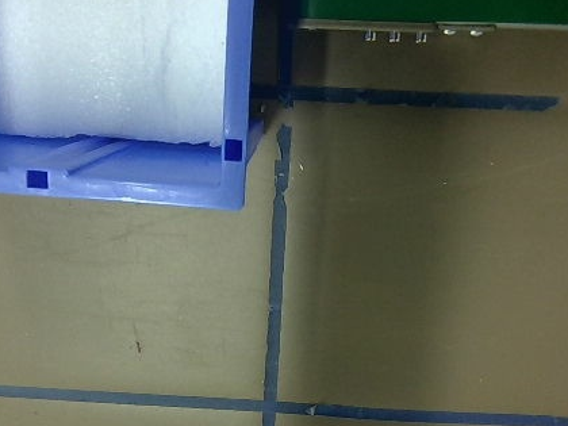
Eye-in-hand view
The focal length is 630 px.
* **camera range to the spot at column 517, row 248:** 44.8 centimetres
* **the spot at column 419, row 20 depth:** 34.9 centimetres
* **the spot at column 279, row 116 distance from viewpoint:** 43.2 centimetres
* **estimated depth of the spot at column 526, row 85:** 42.4 centimetres
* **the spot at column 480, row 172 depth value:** 43.8 centimetres
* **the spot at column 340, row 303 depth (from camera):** 46.1 centimetres
